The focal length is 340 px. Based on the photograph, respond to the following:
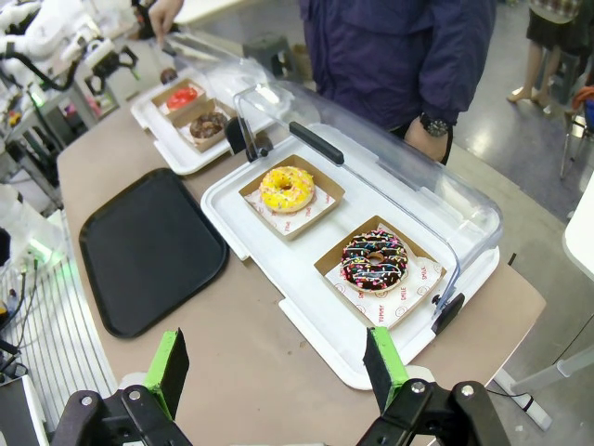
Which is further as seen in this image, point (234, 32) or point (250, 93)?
point (234, 32)

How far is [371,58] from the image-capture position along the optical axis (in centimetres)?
56.9

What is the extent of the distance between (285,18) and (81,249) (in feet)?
10.137

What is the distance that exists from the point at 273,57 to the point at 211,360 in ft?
7.546

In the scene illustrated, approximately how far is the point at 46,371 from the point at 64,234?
0.445 meters

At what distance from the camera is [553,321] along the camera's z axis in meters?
1.051

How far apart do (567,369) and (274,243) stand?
31.87 inches

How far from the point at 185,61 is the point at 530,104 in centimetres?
223.0

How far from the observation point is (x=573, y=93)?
5.090ft

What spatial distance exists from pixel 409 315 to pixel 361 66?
467 millimetres

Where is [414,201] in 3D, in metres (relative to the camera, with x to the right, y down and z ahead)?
(0.142, -0.034, 0.392)

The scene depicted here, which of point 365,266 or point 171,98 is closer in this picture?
point 365,266

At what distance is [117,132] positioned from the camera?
34.53 inches

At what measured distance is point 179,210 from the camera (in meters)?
0.633

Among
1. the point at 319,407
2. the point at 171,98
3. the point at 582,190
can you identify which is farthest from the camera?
the point at 582,190

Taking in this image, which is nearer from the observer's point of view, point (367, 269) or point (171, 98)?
point (367, 269)

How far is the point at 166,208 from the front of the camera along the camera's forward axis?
64.4 cm

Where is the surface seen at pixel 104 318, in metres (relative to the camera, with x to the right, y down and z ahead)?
(-0.343, 0.157, 0.516)

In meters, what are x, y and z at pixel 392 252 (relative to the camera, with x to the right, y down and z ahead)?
(0.130, 0.031, 0.449)

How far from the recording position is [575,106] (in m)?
1.584

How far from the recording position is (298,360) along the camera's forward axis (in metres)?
0.431

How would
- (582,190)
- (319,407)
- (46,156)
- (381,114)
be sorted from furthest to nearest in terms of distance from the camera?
(46,156), (582,190), (381,114), (319,407)

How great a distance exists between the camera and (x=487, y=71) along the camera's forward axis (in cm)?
208.9
